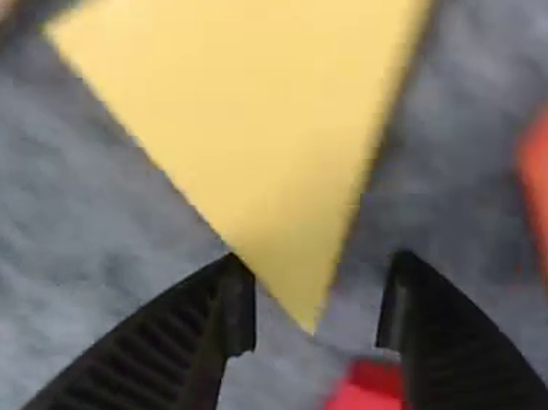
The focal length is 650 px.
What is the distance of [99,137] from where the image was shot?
112mm

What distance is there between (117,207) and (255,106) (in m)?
0.037

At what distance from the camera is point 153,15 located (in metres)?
0.092

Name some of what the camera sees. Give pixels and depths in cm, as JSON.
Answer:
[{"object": "yellow triangle", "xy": [278, 84], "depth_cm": 9.6}]

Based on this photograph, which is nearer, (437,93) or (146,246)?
(437,93)

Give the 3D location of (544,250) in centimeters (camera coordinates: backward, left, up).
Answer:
(-11.1, -4.5, -0.8)

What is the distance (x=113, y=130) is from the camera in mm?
111

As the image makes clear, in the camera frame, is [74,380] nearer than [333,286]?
Yes

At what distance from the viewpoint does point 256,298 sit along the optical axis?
131 millimetres

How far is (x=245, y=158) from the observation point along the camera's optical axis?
10.3 cm

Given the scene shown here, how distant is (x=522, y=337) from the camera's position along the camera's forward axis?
129 millimetres

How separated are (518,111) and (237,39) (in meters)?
0.046

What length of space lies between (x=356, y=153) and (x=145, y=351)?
0.143 feet

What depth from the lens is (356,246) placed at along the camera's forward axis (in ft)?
0.395

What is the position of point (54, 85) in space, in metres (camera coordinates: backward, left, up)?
(-0.107, 0.036, 0.020)

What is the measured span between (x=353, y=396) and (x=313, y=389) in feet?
0.043

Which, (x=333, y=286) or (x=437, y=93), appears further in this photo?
(x=333, y=286)

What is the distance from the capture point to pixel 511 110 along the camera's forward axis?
0.103 m
